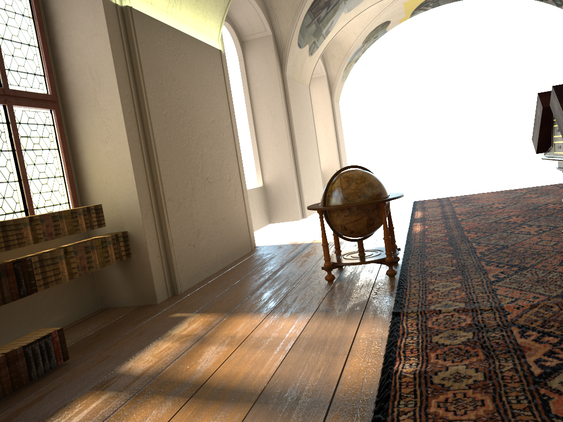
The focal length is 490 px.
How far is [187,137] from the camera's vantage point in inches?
304

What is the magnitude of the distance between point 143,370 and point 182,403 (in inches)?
35.4

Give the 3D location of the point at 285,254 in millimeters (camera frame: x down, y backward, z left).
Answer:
(613, -8806, -74)

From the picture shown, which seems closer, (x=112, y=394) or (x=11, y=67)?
(x=112, y=394)

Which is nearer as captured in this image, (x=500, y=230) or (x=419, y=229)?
(x=500, y=230)

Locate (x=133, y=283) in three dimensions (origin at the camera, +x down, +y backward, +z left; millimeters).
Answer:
(853, -6590, 1996)

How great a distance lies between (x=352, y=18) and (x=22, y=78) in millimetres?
13676

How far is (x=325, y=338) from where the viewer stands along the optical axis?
430cm

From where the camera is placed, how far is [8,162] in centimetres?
556

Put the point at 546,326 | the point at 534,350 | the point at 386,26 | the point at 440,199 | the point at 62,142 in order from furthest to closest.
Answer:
the point at 386,26
the point at 440,199
the point at 62,142
the point at 546,326
the point at 534,350

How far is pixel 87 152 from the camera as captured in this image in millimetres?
6497

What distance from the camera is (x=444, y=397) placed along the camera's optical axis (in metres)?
2.94

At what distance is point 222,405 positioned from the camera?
3343 mm

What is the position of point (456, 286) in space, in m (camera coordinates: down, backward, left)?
(0.70, -5.18, -1.86)

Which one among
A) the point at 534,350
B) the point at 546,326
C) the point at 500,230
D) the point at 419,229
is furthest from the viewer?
the point at 419,229

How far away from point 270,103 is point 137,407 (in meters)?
11.3

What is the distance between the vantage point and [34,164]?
5.93m

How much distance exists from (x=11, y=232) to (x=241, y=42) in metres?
10.5

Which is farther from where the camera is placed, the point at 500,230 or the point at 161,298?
the point at 500,230

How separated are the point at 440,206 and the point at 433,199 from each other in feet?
6.26

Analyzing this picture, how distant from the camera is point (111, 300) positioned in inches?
265

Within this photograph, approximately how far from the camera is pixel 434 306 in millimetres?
4640

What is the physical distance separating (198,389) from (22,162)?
366cm
